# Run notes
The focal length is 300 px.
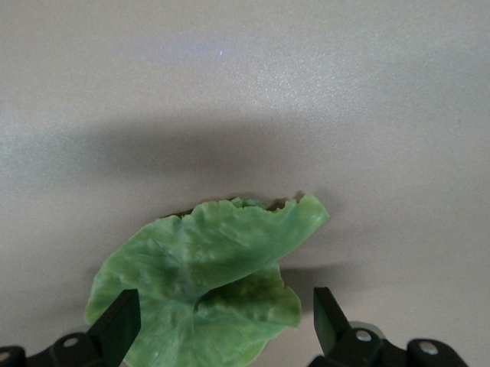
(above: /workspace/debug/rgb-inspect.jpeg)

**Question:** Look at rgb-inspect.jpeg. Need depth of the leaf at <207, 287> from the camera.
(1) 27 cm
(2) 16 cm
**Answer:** (2)

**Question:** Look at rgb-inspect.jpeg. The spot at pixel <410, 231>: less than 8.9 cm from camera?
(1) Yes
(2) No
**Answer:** (2)

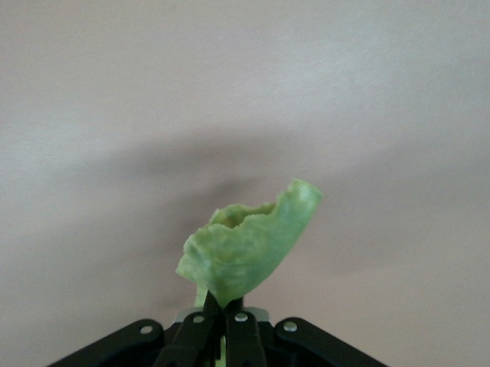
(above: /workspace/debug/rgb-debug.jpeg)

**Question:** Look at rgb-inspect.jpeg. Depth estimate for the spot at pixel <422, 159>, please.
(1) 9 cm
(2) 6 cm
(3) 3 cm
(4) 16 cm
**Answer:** (4)

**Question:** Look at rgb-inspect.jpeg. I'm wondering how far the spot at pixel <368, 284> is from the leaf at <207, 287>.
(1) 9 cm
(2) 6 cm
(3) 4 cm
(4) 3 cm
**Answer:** (1)

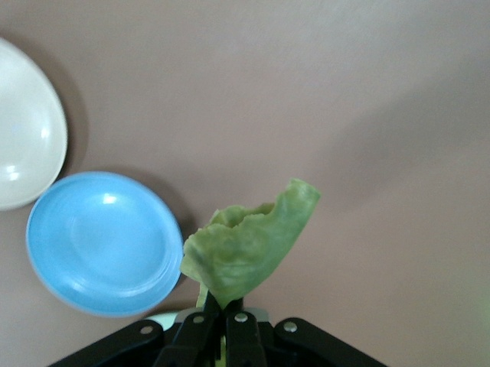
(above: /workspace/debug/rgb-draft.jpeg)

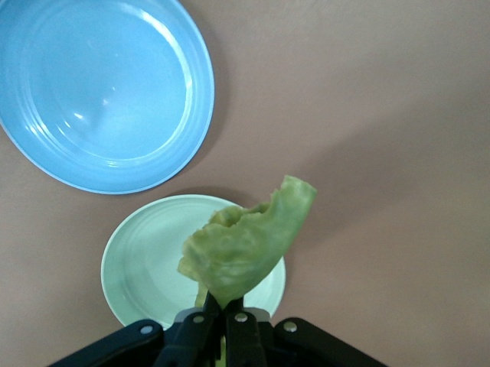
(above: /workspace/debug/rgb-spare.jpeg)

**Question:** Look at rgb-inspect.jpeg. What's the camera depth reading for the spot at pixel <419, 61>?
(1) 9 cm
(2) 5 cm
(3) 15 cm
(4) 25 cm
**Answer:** (3)

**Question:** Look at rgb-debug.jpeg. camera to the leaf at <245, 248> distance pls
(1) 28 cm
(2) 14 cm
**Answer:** (2)

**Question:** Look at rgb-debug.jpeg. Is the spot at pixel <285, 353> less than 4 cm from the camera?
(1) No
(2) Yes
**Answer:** (1)

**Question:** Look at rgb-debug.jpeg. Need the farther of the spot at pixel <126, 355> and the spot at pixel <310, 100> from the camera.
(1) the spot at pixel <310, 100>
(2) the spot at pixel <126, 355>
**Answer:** (1)

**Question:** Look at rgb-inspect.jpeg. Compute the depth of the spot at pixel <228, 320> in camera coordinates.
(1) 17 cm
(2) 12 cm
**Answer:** (1)

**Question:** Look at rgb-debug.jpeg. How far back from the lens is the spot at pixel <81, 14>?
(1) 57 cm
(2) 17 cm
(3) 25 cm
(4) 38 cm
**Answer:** (3)

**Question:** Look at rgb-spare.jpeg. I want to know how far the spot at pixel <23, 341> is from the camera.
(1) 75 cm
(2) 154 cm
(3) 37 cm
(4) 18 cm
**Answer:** (3)

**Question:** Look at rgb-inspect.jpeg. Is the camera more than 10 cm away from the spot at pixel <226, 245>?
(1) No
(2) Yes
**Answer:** (2)

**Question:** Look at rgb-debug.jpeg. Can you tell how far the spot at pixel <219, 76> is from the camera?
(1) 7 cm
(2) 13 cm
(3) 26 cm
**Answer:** (3)

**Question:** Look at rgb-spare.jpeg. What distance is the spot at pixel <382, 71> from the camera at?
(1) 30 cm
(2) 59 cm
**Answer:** (1)

